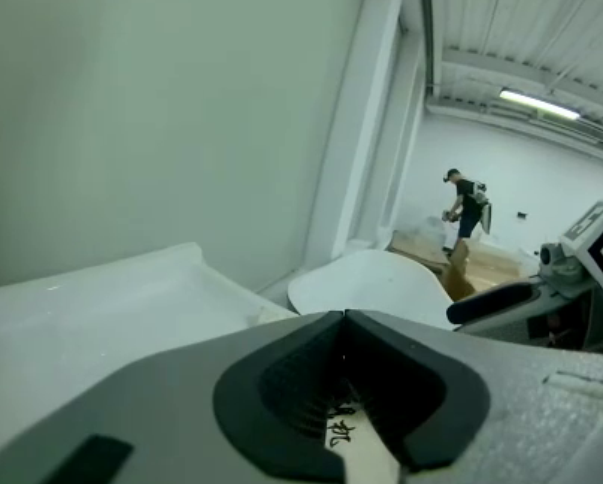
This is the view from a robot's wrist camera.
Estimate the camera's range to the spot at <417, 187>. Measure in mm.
3730 millimetres
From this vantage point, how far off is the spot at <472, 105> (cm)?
286.4 centimetres
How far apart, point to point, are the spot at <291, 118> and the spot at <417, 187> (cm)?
369.2 centimetres
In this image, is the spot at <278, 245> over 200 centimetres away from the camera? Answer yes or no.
no
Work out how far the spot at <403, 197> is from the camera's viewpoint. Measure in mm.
3891 millimetres
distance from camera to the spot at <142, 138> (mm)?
414 millimetres
